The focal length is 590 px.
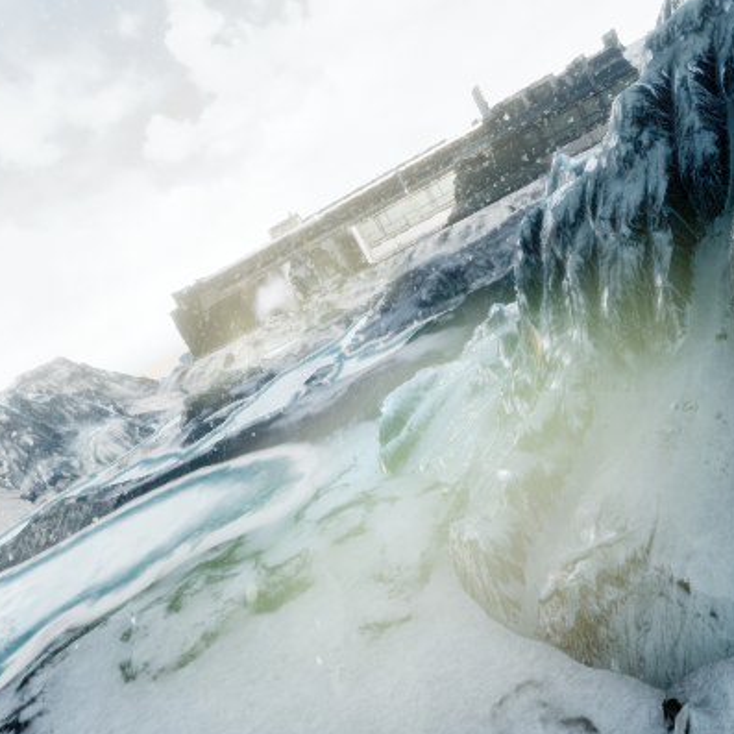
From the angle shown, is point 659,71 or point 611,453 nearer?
point 611,453

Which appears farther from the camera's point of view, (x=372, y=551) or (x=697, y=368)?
(x=372, y=551)

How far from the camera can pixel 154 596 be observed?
1016 centimetres

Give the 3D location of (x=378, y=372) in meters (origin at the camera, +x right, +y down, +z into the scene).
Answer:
(0.22, 0.13, 14.52)

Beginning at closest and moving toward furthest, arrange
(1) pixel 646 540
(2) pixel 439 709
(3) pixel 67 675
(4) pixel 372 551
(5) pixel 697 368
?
(1) pixel 646 540 → (5) pixel 697 368 → (2) pixel 439 709 → (4) pixel 372 551 → (3) pixel 67 675

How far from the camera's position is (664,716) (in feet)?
14.2

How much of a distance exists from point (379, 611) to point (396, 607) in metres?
0.22

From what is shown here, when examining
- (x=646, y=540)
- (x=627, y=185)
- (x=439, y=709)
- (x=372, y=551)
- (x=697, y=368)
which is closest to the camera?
(x=646, y=540)

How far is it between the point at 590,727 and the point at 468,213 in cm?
3490

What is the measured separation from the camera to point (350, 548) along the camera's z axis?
8227mm

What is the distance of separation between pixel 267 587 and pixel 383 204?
3227cm

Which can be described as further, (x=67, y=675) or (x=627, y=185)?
(x=67, y=675)

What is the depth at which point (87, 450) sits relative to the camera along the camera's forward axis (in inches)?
1096

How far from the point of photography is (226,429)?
21.5 meters

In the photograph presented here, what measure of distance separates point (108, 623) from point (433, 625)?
256 inches

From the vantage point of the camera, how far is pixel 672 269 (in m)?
5.23

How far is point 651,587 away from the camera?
15.0 ft

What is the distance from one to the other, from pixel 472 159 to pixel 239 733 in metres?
35.0

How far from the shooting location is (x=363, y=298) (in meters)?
33.5

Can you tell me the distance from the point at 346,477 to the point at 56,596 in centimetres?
882

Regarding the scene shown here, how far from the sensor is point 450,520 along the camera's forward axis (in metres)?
7.66

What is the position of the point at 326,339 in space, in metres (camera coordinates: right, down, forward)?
(-1.95, -1.28, 26.86)

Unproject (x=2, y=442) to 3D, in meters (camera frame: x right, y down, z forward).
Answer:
(-18.23, 3.78, 28.42)
